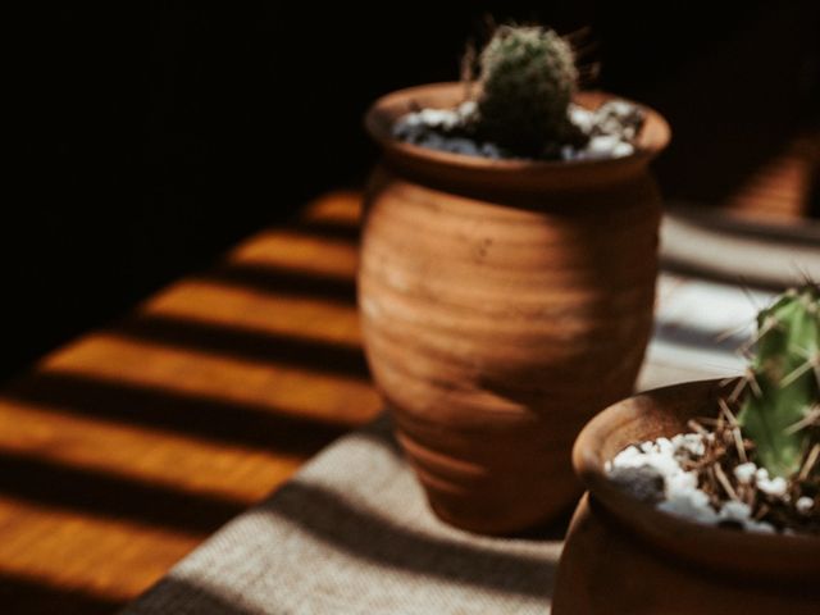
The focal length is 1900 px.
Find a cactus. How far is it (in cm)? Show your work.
Location: (784, 383)
Edge pixels: (774, 473), (795, 291)
Apparent size = √((795 - 774)² + (473 - 291)²) = 183 px
Real size ≈ 3.9 cm
Depth = focal length · real size / apparent size = 1900 · 3.9 / 183 = 40.5 cm
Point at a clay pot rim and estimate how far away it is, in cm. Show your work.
Location: (464, 162)
Edge pixels: (364, 123), (666, 144)
Apparent size = √((666 - 364)² + (144 - 123)²) = 303 px
Real size ≈ 8.7 cm
Depth = focal length · real size / apparent size = 1900 · 8.7 / 303 = 54.6 cm
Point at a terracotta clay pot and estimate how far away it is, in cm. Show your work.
Location: (501, 310)
Edge pixels: (459, 87), (493, 529)
Apparent size = √((493 - 459)² + (529 - 87)²) = 443 px
Real size ≈ 12.1 cm
Depth = focal length · real size / apparent size = 1900 · 12.1 / 443 = 51.9 cm
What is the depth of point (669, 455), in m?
0.426
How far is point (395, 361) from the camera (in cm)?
53.3
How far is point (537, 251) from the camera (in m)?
0.514
